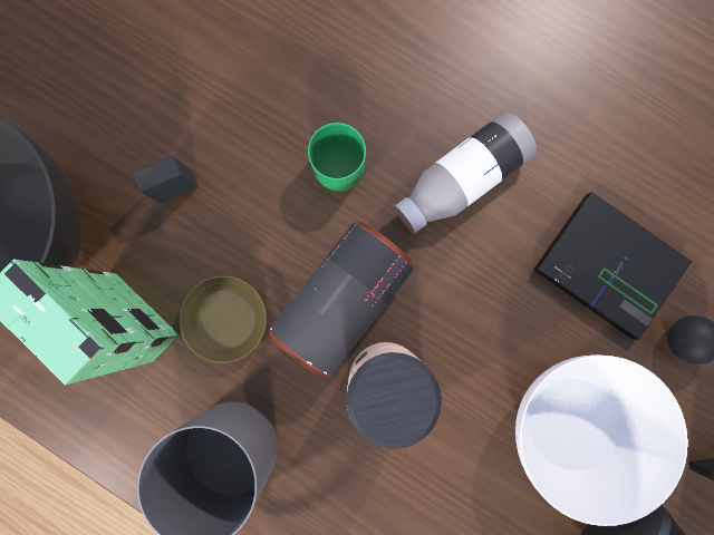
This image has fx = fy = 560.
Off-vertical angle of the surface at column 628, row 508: 9°
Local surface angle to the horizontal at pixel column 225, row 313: 0°
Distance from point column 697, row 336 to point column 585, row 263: 106 mm
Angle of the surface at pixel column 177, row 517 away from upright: 0°
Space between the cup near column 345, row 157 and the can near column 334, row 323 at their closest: 36 mm
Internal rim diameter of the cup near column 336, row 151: 46 mm
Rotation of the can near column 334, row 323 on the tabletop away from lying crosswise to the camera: 52°
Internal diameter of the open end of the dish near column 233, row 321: 74 mm
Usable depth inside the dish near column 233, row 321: 13 mm
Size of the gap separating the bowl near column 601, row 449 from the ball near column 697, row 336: 43 mm
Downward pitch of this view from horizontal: 86°
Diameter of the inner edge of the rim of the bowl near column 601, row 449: 129 mm
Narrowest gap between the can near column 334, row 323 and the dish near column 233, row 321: 10 mm
